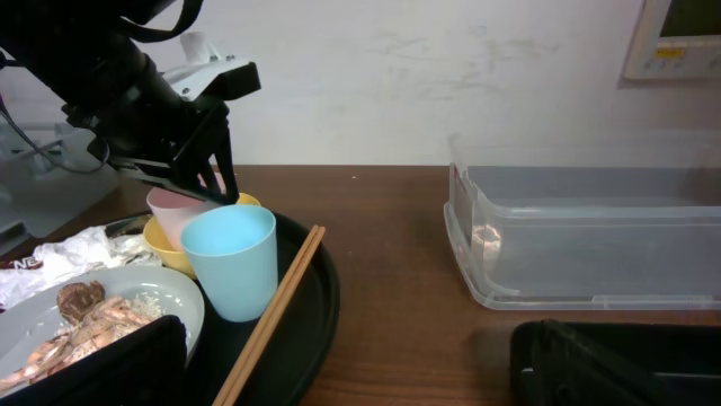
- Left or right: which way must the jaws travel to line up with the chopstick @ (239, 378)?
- Left, I think.
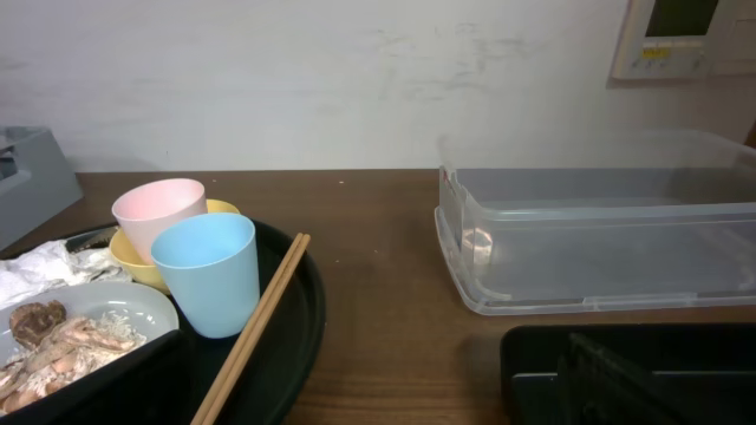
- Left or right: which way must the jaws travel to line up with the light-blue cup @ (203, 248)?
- Left, I think.
